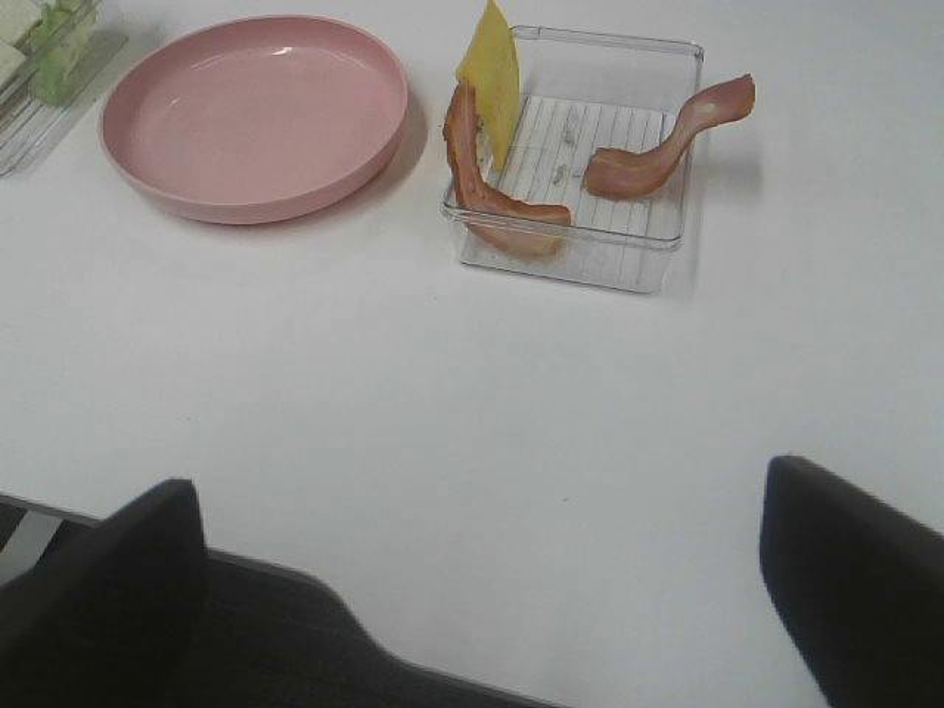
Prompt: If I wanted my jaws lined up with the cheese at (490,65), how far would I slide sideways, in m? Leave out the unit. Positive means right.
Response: +0.019

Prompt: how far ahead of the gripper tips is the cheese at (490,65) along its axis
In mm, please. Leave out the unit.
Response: 377

